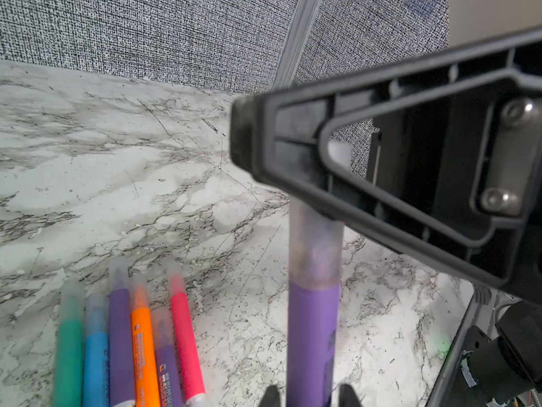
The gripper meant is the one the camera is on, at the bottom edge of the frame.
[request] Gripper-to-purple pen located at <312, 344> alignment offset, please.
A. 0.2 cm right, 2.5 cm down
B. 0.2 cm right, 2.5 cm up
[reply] B
